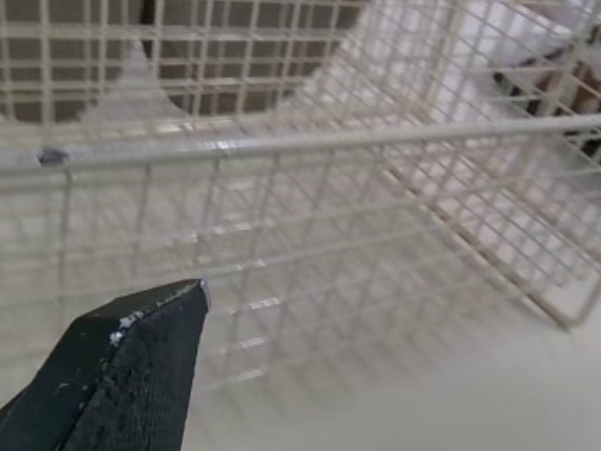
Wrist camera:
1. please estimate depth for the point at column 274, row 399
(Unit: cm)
About 21.9 centimeters.
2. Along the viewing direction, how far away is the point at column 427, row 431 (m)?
Around 0.221 meters.
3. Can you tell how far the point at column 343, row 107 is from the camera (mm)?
355 millimeters, roughly.
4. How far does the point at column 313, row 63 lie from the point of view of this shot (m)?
Roughly 0.315 meters.
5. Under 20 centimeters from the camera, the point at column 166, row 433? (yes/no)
Yes
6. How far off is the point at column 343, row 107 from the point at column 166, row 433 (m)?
Looks like 0.288 meters.
